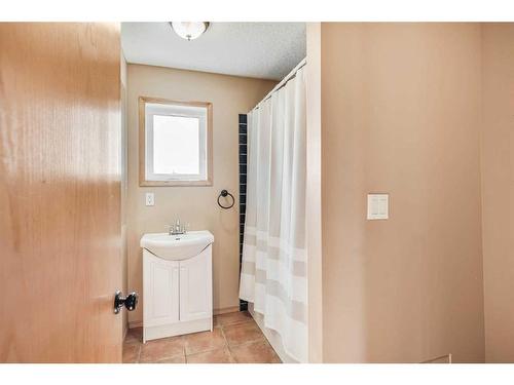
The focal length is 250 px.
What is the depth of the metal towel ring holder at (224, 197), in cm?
244.1
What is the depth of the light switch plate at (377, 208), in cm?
107.7
